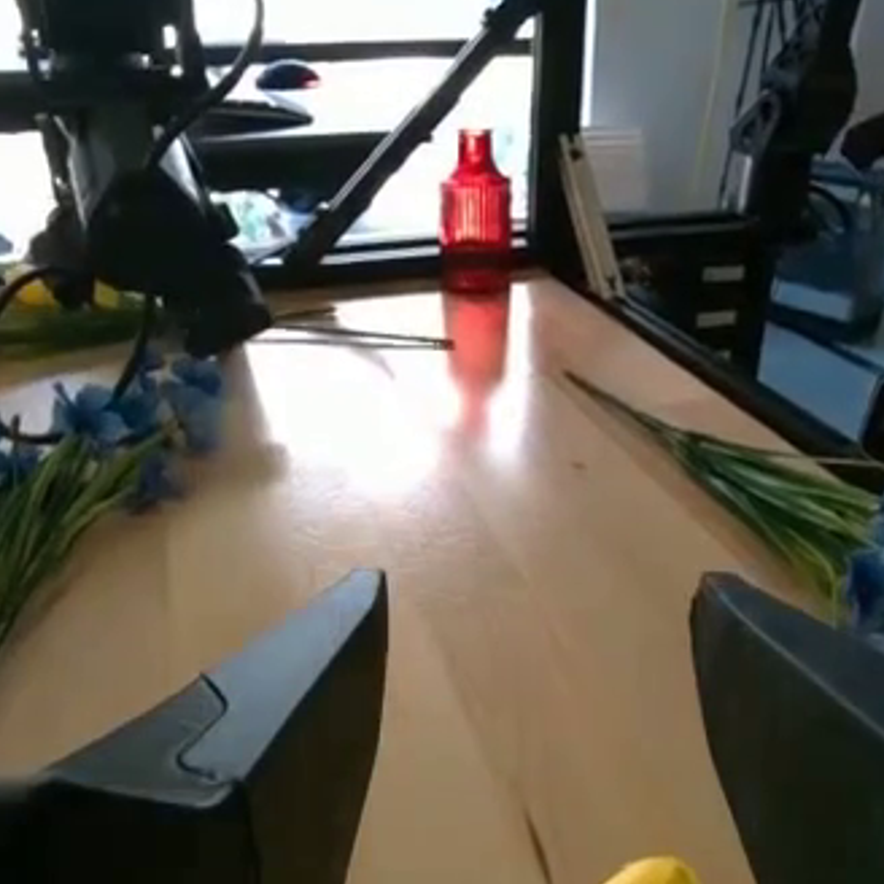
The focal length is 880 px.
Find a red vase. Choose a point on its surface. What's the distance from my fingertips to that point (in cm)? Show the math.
Where the fingertips would meet: at (546, 607), depth ≈ 11.0 cm
Red vase: at (478, 190), depth ≈ 70.8 cm
Ahead = object depth − fingertip depth = 70.8 − 11.0 = 59.8 cm
Right of the fingertips ≈ 0.0 cm
Down from the fingertips ≈ -23.4 cm
Straight-line distance = √(ahead² + right² + down²) = √(59.8² + 0.0² + (-23.4)²) = 64.2 cm
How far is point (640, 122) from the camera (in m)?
3.434
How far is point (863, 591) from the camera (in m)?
0.334
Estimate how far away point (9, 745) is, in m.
0.294
